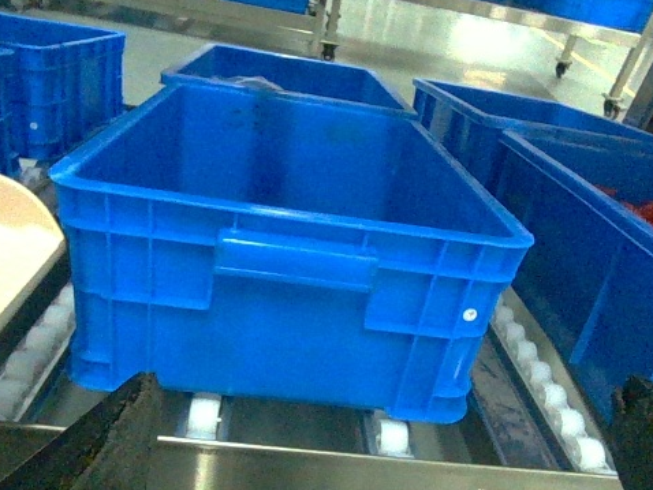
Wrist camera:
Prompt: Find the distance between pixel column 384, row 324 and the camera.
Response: 38.7 centimetres

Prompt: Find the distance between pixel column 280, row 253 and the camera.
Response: 34.6 centimetres

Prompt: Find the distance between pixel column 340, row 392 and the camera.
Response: 42.1 centimetres

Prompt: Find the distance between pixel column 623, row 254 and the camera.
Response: 48.4 centimetres

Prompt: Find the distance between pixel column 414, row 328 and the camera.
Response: 38.8 centimetres

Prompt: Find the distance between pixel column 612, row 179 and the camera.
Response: 82.6 centimetres

